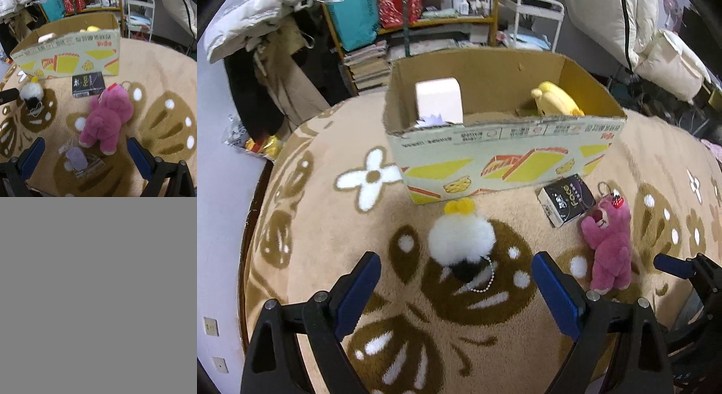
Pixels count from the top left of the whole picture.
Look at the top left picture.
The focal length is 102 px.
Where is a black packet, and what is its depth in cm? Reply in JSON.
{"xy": [88, 84], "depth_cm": 19.3}
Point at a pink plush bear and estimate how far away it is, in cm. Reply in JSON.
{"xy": [106, 117], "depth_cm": 14.4}
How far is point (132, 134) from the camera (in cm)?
16.4
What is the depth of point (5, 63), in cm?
83.6
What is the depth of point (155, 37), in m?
0.77
